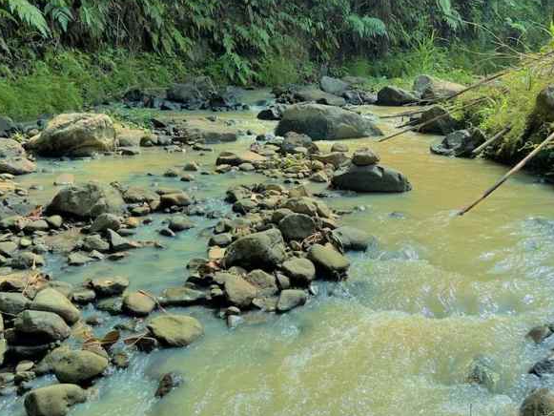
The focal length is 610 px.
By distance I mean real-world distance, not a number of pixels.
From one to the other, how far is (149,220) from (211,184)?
1.27 metres

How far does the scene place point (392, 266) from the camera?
4.01 m

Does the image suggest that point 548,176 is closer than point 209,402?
No

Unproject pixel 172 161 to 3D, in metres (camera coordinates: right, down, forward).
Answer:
(-1.19, -0.53, 7.01)

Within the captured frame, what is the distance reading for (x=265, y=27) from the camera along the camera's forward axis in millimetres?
14622

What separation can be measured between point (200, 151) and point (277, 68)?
716 cm

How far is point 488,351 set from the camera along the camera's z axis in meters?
3.00

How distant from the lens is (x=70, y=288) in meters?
3.54

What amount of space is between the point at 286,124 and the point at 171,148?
72.8 inches

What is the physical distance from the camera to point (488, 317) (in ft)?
11.1

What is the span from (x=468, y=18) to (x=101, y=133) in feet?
56.9

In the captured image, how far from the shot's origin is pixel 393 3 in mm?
18224

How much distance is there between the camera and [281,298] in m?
3.47

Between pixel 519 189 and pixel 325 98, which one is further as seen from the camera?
pixel 325 98

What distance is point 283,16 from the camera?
15.1 m

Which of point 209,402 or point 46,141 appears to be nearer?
point 209,402

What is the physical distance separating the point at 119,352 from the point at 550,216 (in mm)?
3750

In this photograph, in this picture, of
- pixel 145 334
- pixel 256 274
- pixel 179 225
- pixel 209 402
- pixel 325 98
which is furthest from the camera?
pixel 325 98

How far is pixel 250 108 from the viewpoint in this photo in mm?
11224

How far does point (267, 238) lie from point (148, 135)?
450cm

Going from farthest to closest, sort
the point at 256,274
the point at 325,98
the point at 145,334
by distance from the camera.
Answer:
the point at 325,98
the point at 256,274
the point at 145,334

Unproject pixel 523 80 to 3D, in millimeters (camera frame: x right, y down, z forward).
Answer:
(2977, -1534, 7395)

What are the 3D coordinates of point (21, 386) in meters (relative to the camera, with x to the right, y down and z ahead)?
(-1.11, 0.78, 2.68)
